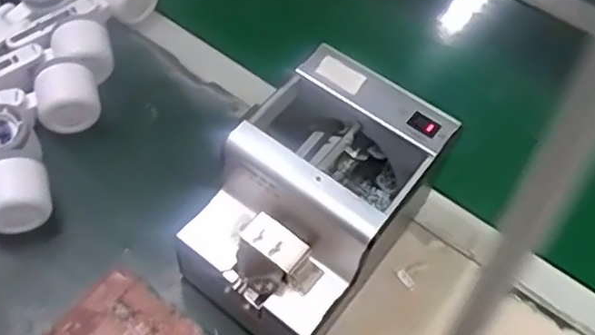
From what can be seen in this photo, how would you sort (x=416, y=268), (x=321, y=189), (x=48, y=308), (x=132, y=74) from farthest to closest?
(x=132, y=74) → (x=416, y=268) → (x=48, y=308) → (x=321, y=189)

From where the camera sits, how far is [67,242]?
0.532 metres

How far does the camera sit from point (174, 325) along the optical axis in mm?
459

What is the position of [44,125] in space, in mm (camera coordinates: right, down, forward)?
(-234, -39, 556)

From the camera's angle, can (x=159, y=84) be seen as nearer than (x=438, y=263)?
No

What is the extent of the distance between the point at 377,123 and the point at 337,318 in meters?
0.165

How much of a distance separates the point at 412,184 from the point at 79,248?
28.9cm

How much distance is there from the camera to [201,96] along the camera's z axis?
624 millimetres

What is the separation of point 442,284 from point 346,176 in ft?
0.429

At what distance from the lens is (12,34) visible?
59.1 cm

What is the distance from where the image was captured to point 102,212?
54.7 centimetres

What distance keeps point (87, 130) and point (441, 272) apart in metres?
0.345

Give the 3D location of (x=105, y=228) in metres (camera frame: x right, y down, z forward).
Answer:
(-0.170, 0.054, 0.540)

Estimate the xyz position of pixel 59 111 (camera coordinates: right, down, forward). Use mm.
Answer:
(-221, -52, 558)

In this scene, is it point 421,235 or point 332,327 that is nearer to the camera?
point 332,327

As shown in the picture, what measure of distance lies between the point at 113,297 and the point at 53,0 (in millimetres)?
323

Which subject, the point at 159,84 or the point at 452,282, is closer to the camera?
the point at 452,282

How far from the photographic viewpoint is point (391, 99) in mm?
462

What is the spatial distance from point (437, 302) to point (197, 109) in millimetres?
284

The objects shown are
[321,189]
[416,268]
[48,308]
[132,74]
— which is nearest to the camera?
[321,189]

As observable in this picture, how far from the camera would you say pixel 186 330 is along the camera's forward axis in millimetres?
459

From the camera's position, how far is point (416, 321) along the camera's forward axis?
529 mm

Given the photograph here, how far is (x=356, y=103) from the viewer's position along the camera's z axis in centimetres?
46.5
